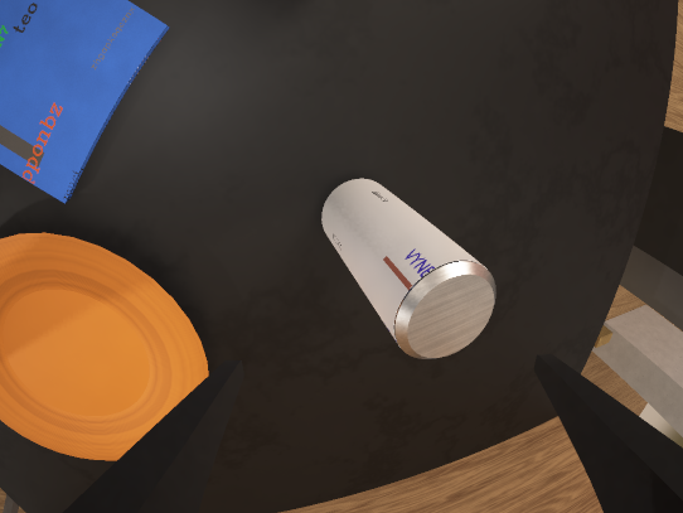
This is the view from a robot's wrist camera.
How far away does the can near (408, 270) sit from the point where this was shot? The depth is 0.161 metres.
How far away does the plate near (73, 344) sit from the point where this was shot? The depth is 0.247 metres.
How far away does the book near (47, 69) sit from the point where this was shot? The depth is 0.161 metres.
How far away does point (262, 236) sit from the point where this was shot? The depth is 0.264 metres.
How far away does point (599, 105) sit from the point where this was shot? The depth is 0.296 metres.
